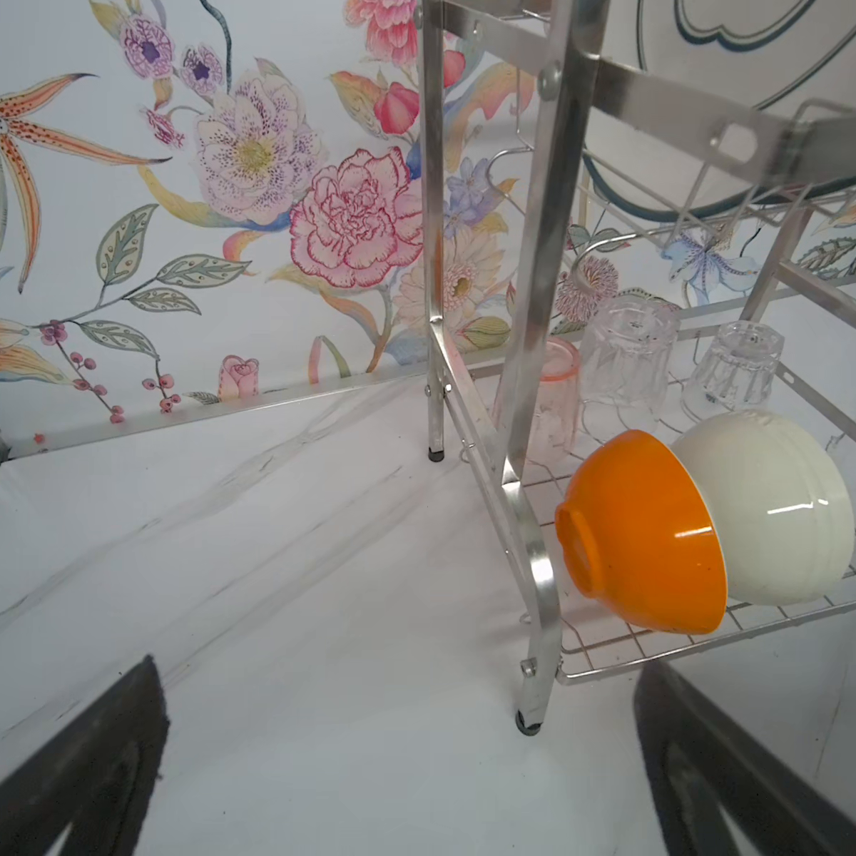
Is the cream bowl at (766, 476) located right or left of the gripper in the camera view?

right

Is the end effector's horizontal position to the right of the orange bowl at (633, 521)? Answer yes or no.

no

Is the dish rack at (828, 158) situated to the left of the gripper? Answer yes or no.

no

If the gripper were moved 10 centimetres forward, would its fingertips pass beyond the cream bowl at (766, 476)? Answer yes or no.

no

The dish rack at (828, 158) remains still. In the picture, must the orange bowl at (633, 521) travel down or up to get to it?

up

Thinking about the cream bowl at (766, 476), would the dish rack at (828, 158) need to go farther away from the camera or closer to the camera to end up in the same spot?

farther

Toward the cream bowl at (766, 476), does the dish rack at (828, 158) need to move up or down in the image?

down

